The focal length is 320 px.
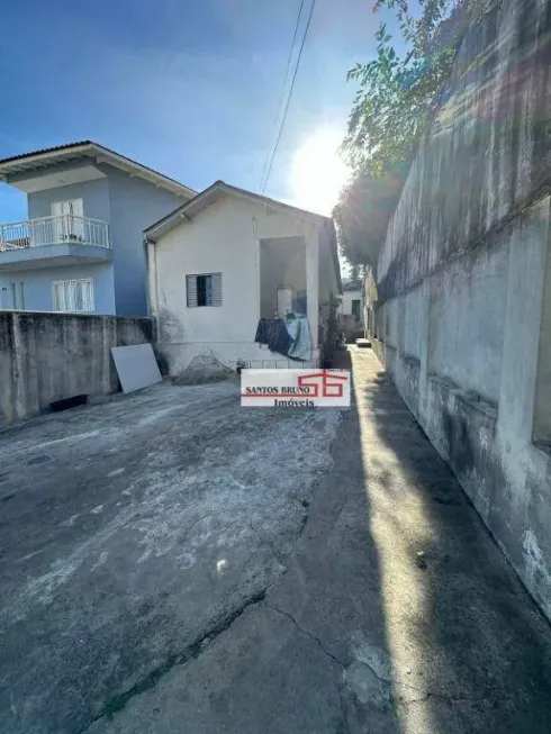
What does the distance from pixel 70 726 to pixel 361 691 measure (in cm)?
118

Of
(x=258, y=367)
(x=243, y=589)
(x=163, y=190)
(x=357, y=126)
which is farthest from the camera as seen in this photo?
(x=163, y=190)

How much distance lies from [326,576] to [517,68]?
3.63m

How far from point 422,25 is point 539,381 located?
5037 millimetres

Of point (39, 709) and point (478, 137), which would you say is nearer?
point (39, 709)

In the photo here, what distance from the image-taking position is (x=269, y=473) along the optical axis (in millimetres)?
3475

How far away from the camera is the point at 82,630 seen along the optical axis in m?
1.66

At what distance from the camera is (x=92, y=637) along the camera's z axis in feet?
5.30

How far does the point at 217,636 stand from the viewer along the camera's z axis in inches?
63.3

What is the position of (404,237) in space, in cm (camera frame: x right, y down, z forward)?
(288, -289, 706)

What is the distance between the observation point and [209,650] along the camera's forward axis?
1.54 meters

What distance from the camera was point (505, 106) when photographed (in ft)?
7.59

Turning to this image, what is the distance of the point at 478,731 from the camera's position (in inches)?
47.2

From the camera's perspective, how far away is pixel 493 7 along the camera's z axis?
262 centimetres

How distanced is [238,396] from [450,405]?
490cm

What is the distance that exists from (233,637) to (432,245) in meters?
4.77

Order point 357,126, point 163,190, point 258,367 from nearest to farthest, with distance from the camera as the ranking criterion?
point 357,126 → point 258,367 → point 163,190

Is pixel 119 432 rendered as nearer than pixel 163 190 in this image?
Yes

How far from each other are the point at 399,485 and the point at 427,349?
208 centimetres

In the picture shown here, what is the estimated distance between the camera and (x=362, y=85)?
3852 mm

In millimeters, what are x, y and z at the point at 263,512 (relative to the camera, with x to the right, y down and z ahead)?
(-102, 1258, 2740)

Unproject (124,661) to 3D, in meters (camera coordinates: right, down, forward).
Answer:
(-0.71, 1.39, 1.49)

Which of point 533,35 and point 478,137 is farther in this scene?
point 478,137
